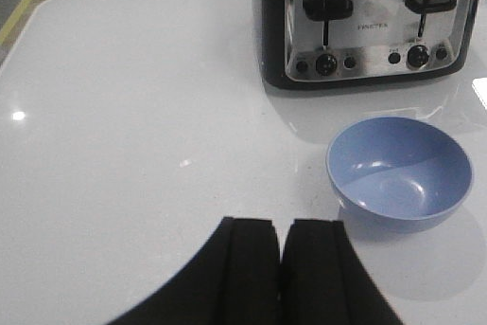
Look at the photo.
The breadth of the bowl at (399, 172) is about 5 in.
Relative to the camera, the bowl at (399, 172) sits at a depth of 19 in.
